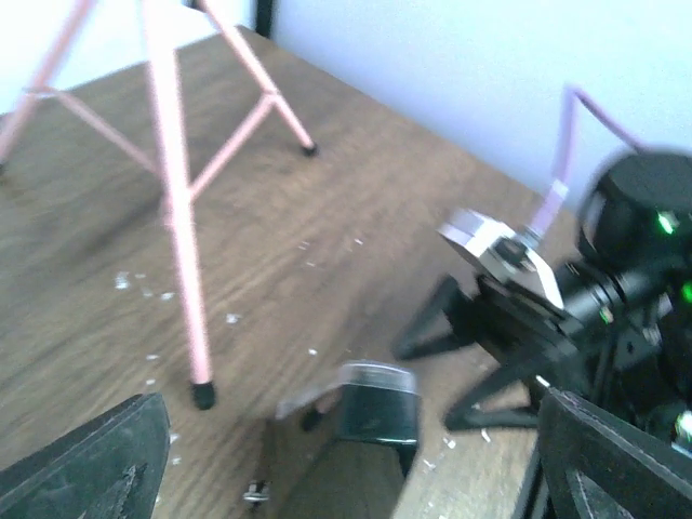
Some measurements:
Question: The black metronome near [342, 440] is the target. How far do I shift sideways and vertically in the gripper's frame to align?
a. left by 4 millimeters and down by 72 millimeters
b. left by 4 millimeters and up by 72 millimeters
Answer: a.

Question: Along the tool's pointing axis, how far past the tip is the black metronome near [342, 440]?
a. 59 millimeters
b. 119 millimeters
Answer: a.

